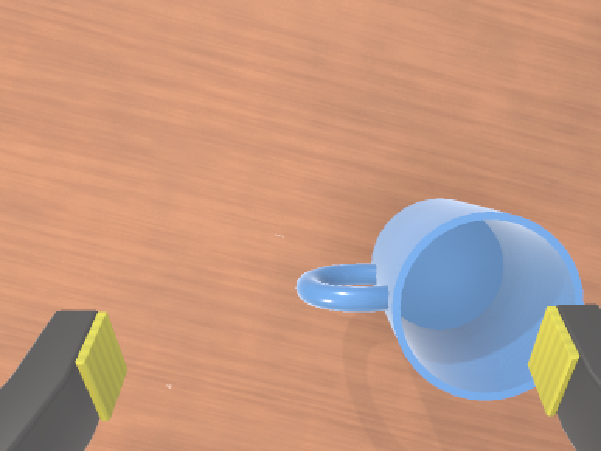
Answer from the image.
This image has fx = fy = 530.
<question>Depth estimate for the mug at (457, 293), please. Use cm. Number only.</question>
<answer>27.0</answer>
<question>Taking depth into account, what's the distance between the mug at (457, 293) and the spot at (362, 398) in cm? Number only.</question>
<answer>7.5</answer>
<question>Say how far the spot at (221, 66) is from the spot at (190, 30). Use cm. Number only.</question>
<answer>2.3</answer>
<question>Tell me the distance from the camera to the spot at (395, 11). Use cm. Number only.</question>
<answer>26.0</answer>
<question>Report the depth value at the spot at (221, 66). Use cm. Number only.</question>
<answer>26.6</answer>
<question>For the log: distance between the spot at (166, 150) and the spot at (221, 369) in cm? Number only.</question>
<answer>11.7</answer>
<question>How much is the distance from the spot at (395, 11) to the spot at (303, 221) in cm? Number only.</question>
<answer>11.5</answer>
